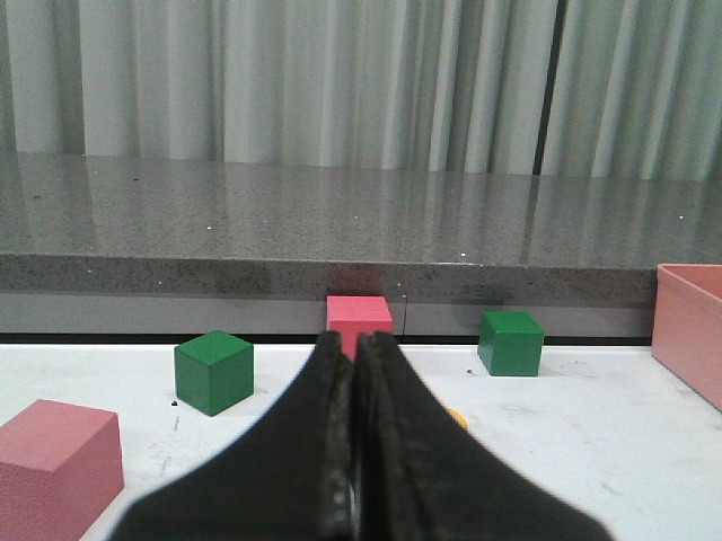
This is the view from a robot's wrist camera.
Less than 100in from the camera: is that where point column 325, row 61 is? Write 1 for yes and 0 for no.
1
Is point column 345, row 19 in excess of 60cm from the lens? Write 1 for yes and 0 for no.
1
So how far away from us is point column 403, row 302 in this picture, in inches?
Estimated at 23.3in.
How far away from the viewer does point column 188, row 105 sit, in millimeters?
That's 1125mm.
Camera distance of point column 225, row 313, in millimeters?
About 583mm from the camera.
